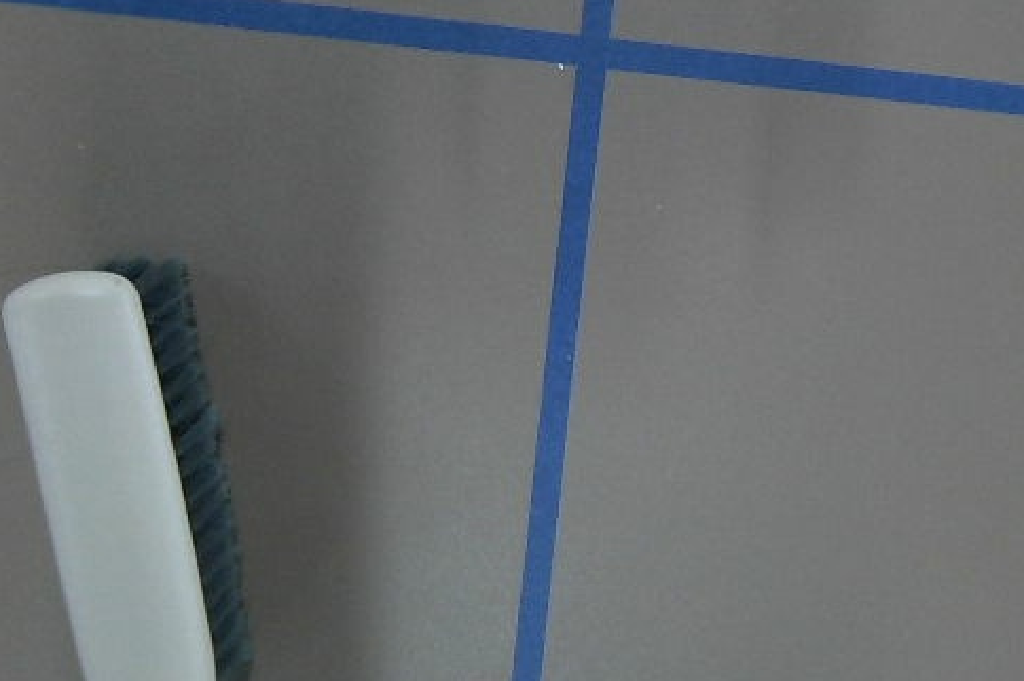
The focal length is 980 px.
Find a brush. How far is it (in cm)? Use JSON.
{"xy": [125, 426], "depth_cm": 28.2}
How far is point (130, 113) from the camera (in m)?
0.319
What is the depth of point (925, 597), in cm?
34.9
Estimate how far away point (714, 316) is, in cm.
33.5
